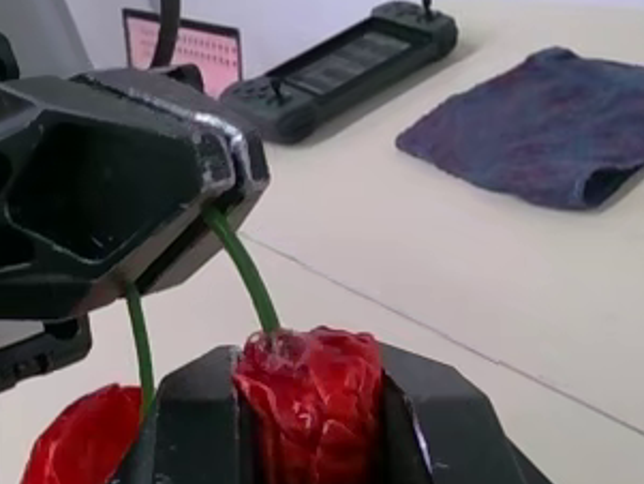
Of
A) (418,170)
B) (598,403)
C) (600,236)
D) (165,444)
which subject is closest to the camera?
(165,444)

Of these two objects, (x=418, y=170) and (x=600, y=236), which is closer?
(x=600, y=236)

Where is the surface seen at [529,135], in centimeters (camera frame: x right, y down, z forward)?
(13.1, -6.7, 56.5)

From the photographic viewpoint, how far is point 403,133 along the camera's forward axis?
24.25 inches

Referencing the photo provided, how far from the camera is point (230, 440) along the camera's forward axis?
0.069m

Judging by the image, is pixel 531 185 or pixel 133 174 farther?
pixel 531 185

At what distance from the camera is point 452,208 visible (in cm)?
52.8

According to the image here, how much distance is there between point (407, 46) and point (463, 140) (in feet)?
0.521

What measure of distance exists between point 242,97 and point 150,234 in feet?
2.039

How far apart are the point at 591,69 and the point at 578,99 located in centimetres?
3.9

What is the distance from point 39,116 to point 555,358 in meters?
0.343

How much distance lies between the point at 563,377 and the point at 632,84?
0.895 ft

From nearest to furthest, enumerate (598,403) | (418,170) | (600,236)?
(598,403)
(600,236)
(418,170)

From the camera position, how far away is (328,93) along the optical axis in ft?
2.202

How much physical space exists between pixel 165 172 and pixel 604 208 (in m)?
0.444

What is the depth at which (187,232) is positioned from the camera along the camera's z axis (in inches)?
3.37

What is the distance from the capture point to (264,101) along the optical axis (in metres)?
0.674

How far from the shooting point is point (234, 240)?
0.088m

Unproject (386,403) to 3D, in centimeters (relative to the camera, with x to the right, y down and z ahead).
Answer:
(0.6, 1.5, 8.1)

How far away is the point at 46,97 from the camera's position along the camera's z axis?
94 millimetres

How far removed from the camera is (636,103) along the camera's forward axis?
562 millimetres

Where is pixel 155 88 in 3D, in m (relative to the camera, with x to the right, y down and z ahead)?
(-0.019, -0.017, 0.096)

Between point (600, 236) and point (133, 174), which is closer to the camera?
point (133, 174)
